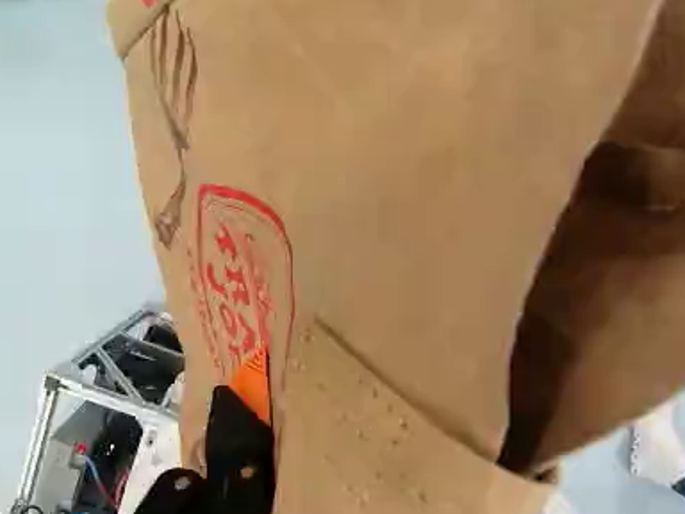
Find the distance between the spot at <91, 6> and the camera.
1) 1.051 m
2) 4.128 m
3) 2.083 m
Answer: 1
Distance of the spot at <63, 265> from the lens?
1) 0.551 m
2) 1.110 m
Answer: 2
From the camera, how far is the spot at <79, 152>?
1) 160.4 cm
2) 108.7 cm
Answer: 2
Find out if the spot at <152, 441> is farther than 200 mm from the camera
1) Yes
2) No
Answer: 1
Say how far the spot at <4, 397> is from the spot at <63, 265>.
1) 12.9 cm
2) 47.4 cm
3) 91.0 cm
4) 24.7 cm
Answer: 2
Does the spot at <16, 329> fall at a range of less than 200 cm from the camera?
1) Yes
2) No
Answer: 1
